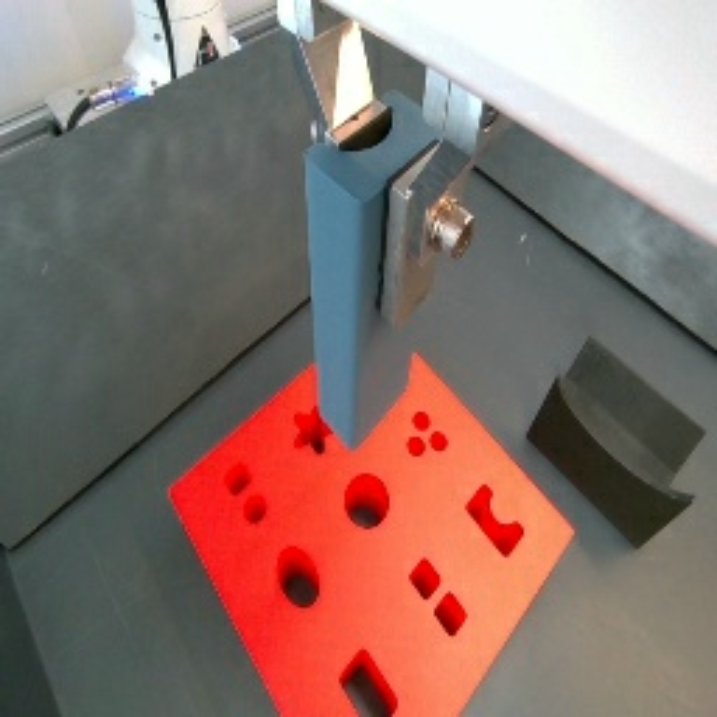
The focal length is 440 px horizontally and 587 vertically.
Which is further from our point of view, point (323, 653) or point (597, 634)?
point (597, 634)

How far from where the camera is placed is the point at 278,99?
0.476m

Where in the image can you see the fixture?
[617,438]

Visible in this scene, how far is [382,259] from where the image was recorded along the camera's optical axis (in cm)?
13.7

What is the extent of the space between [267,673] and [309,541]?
0.236 ft

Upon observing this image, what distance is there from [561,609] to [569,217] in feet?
1.260

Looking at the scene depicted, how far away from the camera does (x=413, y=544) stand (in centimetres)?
33.3

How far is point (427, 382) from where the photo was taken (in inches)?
15.87

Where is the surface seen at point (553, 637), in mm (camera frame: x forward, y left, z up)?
(352, -164, -167)

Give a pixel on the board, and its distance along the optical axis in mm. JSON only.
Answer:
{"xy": [267, 483], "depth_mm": 351}

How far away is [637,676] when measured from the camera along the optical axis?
1.117ft

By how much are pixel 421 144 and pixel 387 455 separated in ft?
0.847

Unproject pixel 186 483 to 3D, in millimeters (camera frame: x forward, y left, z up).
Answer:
(348, 130, -73)

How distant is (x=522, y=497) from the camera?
1.162 ft

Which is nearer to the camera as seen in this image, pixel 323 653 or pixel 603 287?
pixel 323 653

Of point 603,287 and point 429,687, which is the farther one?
point 603,287

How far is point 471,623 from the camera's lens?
12.14 inches

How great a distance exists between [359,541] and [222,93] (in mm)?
356

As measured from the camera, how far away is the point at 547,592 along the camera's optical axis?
1.208ft
